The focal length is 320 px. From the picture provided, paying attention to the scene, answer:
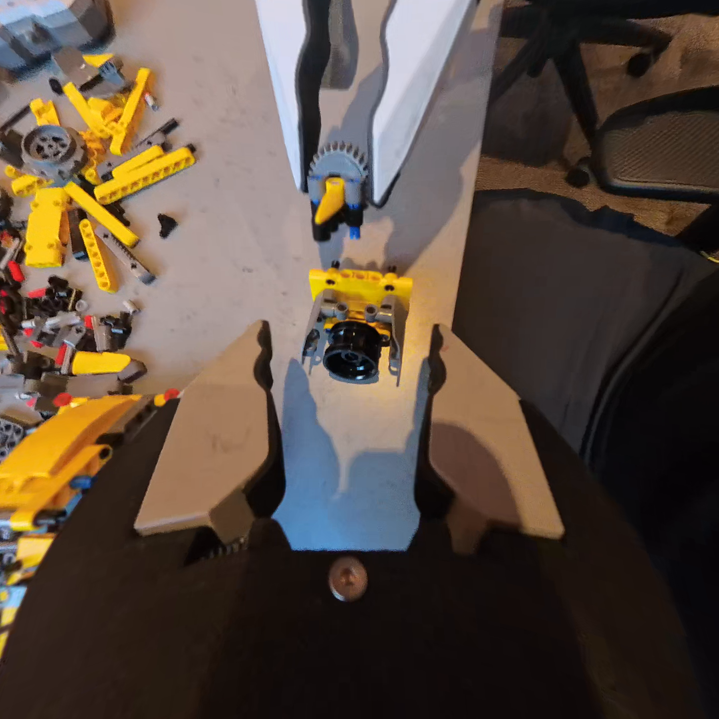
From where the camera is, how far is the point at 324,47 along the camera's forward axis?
0.117 m

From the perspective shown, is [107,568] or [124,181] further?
[124,181]

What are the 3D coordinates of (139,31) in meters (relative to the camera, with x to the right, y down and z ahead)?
(-0.174, -0.261, 0.246)

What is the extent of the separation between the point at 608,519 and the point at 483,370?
0.048 m

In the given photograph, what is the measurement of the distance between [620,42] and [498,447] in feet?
4.351

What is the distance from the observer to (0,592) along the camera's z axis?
0.128m

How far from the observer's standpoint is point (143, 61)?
24.2cm

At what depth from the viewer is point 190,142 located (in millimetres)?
228

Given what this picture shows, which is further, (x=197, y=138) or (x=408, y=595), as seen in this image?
(x=197, y=138)

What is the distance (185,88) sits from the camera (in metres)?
0.235

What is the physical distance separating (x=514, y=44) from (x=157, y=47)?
3.928 ft

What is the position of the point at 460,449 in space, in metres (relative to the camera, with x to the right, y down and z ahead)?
(0.024, 0.021, 0.077)

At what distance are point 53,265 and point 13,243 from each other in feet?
0.115

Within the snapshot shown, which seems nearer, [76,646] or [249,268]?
[76,646]

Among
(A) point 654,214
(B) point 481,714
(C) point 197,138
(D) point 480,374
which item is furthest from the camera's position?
(A) point 654,214

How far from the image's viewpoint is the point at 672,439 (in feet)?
0.678

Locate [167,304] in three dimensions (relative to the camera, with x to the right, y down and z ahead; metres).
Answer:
(-0.128, -0.037, 0.211)

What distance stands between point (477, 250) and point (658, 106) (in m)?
0.159

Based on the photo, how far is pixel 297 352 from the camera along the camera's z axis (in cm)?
20.1

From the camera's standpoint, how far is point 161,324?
20.9 centimetres

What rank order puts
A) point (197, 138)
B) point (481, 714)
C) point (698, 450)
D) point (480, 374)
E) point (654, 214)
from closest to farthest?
point (481, 714)
point (480, 374)
point (698, 450)
point (197, 138)
point (654, 214)

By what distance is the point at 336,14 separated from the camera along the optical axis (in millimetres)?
130

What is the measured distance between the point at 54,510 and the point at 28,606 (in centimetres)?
9.2
